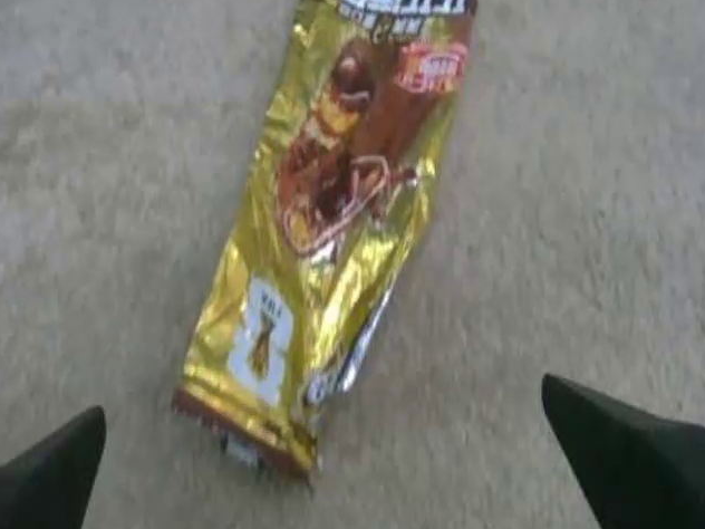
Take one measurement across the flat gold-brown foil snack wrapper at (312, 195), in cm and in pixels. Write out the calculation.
Real size ≈ 6.6 cm
Edges: (247, 174), (424, 231)
Size in the image = √((424 - 247)² + (231 - 174)²) = 186 px
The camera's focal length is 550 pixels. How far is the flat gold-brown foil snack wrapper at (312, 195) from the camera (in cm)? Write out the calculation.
Distance = focal length · real size / size in the image = 550 · 6.6 / 186 = 19.5 cm
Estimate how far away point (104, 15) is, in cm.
22.8
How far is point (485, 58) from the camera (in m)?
0.24
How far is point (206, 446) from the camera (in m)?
0.19
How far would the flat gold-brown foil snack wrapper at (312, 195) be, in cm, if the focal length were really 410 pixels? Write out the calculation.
Distance = focal length · real size / size in the image = 410 · 6.6 / 186 = 14.5 cm
